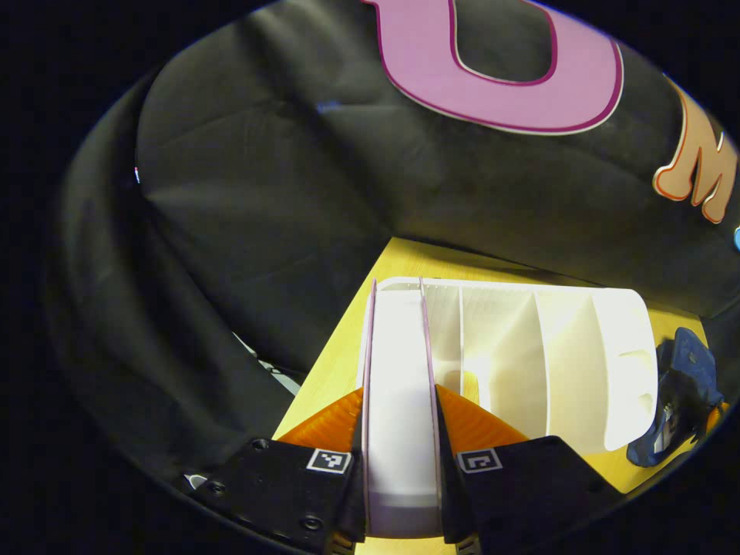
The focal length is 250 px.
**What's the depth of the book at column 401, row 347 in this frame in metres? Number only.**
0.144

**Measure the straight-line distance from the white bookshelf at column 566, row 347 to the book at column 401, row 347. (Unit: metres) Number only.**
0.255

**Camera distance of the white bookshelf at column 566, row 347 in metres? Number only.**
0.233

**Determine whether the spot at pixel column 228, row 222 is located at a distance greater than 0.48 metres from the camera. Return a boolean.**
False

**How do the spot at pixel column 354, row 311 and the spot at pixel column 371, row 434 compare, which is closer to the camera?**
spot at pixel column 371, row 434

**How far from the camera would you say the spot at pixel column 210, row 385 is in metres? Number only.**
0.392

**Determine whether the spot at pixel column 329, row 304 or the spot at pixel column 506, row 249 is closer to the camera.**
spot at pixel column 506, row 249

